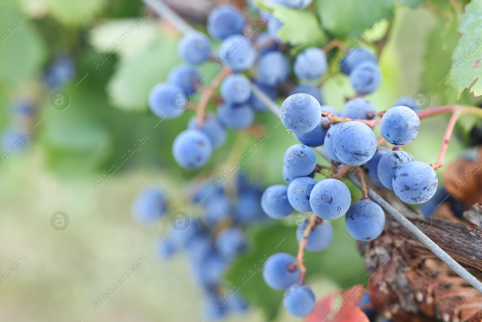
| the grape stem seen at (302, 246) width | 2 millimeters |
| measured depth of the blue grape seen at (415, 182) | 117 millimeters |
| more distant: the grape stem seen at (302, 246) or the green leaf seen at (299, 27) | The green leaf |
